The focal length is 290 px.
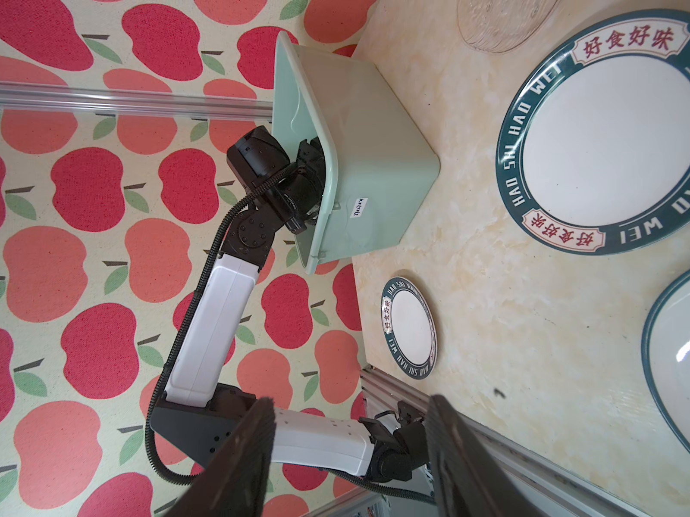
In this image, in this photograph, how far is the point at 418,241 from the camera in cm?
51.4

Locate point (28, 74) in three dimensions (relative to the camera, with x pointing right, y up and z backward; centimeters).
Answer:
(-65.9, 35.9, -59.6)

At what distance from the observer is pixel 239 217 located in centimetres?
37.0

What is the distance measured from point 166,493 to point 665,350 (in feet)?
2.897

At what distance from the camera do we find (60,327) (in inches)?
24.32

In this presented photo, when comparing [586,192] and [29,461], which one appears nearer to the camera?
[586,192]

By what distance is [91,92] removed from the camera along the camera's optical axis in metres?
0.662

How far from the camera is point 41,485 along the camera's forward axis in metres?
0.591

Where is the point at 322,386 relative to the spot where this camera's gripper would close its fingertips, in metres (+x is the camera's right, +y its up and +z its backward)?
(-0.062, -0.283, -0.716)

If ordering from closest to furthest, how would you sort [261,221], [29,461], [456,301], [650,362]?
1. [650,362]
2. [261,221]
3. [456,301]
4. [29,461]

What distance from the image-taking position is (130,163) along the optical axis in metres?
0.695

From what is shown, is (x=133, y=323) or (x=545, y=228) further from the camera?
(x=133, y=323)

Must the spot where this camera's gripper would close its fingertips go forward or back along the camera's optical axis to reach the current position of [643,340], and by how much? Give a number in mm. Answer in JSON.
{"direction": "forward", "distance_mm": 133}

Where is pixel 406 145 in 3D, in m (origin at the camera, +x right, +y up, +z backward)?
(0.092, 0.160, -0.428)

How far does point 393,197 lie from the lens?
441 millimetres

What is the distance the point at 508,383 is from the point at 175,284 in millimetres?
706

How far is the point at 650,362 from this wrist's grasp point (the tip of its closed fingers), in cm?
27.6

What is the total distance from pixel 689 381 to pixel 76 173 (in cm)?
100.5

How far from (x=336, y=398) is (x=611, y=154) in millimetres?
778

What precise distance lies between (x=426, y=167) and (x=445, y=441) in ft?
1.322

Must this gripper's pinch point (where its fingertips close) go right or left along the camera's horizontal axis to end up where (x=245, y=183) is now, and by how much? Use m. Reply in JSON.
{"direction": "left", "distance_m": 0.134}

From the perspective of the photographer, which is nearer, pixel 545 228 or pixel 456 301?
pixel 545 228

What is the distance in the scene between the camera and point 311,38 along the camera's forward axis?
61.9 centimetres

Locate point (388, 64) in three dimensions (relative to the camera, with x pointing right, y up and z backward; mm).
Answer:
(83, 346, -534)

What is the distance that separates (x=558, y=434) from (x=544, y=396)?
3.7 cm

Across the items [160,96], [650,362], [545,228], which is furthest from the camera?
[160,96]

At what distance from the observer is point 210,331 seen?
0.367 metres
